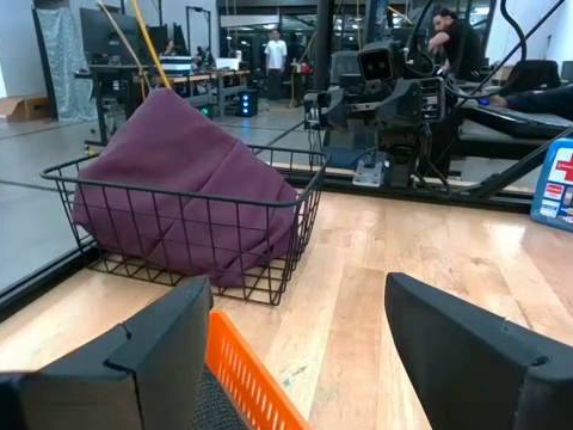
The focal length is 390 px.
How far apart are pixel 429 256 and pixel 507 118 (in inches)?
28.37

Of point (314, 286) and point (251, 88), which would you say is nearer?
point (314, 286)

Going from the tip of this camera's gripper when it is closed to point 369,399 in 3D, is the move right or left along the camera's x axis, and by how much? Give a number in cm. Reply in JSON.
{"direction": "right", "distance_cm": 6.0}

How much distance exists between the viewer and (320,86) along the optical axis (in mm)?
1181

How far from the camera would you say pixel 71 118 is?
5400 mm

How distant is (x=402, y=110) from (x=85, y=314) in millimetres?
454

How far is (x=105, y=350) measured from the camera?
0.062 meters

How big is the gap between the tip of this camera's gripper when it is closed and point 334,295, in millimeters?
332

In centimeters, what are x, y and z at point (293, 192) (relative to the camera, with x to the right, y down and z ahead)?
(0.7, -2.8, 49.9)

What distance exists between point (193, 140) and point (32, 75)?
6497 millimetres

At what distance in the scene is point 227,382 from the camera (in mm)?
268

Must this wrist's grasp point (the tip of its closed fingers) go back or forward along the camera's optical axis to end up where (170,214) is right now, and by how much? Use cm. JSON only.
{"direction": "forward", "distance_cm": 30.0}

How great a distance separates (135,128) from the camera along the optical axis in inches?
16.83

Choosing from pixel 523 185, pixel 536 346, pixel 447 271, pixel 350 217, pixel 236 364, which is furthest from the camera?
pixel 523 185

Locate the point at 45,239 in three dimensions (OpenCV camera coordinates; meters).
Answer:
(-1.559, 0.158, 2.398)

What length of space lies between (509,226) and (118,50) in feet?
15.358

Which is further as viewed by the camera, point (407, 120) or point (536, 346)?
point (407, 120)

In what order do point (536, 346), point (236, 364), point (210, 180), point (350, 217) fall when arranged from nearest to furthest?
point (536, 346), point (236, 364), point (210, 180), point (350, 217)

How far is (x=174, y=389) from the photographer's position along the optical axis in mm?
74

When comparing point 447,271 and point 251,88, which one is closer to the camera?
point 447,271

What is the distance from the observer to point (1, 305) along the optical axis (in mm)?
355

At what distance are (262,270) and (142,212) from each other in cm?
15.6

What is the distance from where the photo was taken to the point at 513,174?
69.2cm

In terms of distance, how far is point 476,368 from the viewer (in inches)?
2.74

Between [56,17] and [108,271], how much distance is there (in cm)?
587.9

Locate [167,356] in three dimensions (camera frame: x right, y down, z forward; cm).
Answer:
(-2.2, 2.6, 7.0)

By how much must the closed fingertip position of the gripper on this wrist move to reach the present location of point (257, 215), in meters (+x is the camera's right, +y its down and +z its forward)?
(-0.037, -0.020, 0.327)
